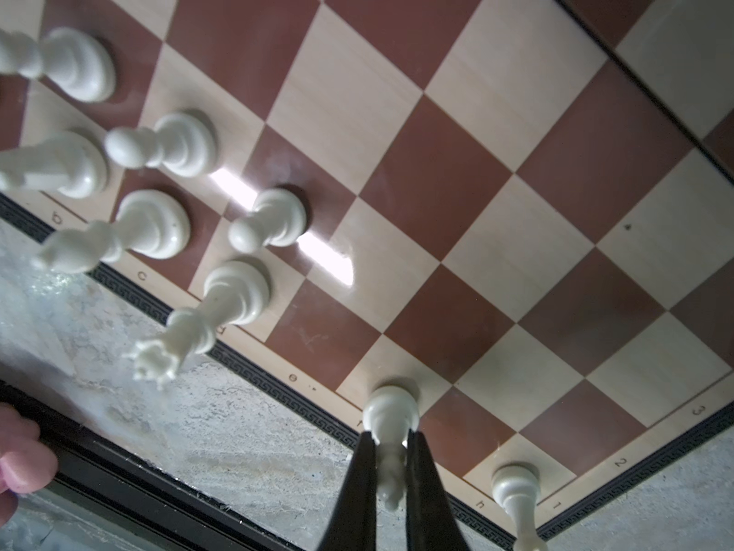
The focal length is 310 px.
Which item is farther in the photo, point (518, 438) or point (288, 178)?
point (518, 438)

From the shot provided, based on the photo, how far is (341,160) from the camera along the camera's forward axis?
0.087m

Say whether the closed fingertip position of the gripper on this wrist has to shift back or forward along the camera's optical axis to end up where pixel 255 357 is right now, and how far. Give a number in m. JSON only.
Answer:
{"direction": "forward", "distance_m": 0.024}

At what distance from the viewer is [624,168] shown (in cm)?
7.6

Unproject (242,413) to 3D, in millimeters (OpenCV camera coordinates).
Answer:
(-58, 60, 152)

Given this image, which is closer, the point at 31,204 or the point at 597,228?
the point at 597,228

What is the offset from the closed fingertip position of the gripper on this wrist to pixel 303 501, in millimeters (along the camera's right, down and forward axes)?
(-39, 63, 74)

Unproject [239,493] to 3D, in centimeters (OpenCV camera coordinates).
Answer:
(-6.8, 11.0, 17.4)

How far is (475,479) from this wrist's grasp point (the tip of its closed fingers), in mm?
55

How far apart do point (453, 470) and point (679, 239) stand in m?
0.107

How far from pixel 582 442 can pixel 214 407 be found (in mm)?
157

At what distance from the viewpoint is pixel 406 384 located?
112 millimetres

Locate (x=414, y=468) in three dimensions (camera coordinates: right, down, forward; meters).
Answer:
(0.012, 0.045, 0.077)

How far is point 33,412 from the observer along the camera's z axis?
171mm

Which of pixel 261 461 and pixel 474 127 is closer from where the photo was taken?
pixel 474 127

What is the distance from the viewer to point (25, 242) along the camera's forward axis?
135 mm

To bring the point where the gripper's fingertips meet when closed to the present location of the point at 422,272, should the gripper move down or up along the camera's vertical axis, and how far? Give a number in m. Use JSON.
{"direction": "up", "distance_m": 0.050}

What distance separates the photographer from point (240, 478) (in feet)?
0.556

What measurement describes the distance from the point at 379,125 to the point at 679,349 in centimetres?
11.2

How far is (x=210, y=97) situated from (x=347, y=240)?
52 mm

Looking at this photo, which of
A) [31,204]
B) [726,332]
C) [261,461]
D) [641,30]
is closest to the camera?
[641,30]

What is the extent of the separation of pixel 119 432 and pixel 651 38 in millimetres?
252

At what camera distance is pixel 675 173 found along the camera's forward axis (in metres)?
0.074

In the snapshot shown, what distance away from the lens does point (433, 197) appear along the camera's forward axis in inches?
3.41

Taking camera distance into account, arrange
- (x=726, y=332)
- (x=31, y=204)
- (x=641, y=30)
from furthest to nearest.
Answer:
(x=31, y=204), (x=726, y=332), (x=641, y=30)

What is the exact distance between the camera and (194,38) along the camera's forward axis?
0.272 feet
